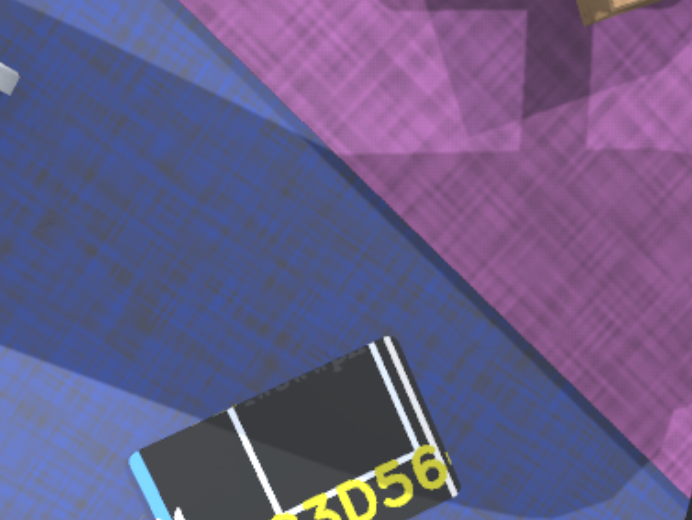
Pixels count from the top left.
**Find the depth of pixel (507, 456).**
Maybe 26.4 cm.

**What depth does the camera see the card at (296, 474) at?**
Its depth is about 25.4 cm.

**So how far away from us is pixel (606, 274) in this picture?**
The depth is 26.3 cm.

**Guess how far pixel (479, 125) is from the lens.**
Looks like 25.5 cm.

**Depth estimate for pixel (252, 105), please.**
Close to 24.8 cm.

